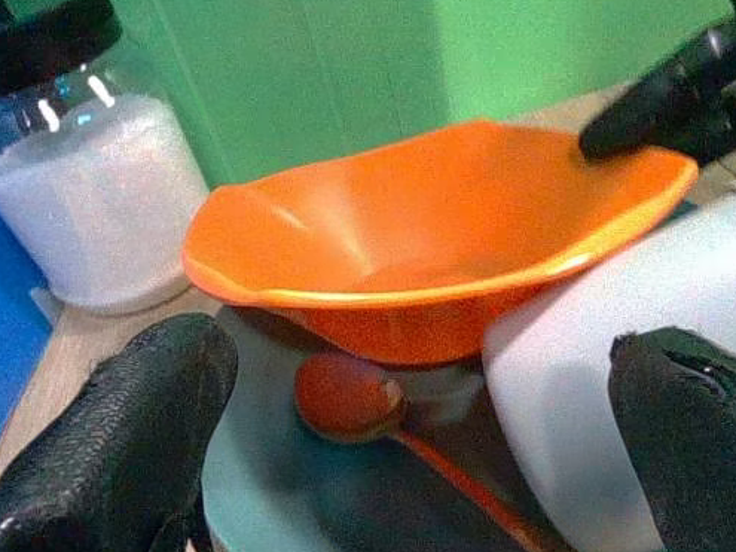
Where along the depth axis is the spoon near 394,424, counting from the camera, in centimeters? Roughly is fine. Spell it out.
Twenty-two centimetres.
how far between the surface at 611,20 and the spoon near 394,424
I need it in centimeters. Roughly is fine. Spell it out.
Thirty-two centimetres.
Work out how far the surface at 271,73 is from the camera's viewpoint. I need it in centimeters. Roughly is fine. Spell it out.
Thirty-eight centimetres.
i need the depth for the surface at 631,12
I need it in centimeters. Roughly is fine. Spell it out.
Forty centimetres.
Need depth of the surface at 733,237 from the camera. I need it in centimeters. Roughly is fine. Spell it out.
Fourteen centimetres.
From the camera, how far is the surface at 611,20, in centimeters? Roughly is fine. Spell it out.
Forty centimetres.
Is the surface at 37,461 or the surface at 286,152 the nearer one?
The surface at 37,461.
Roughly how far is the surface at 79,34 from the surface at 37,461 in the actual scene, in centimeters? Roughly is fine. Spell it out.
Twenty-six centimetres.
